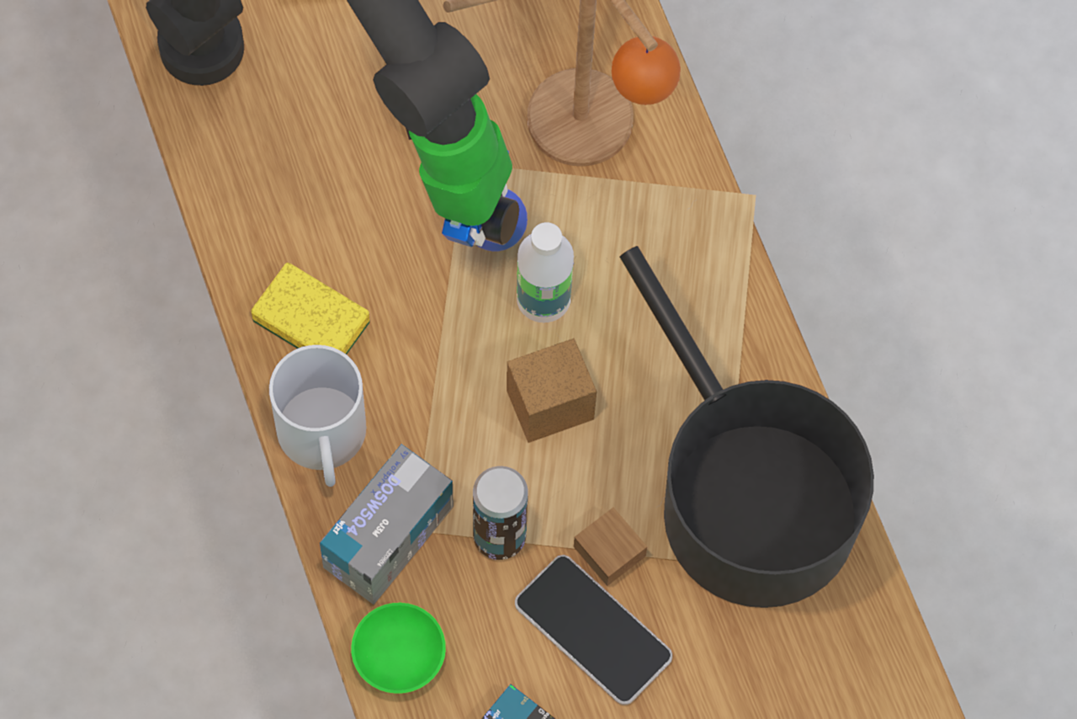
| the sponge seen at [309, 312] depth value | 3.0 m |
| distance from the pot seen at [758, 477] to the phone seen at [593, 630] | 0.2 m |
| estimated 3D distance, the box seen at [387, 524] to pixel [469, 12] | 0.6 m |
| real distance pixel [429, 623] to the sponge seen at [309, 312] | 0.4 m |
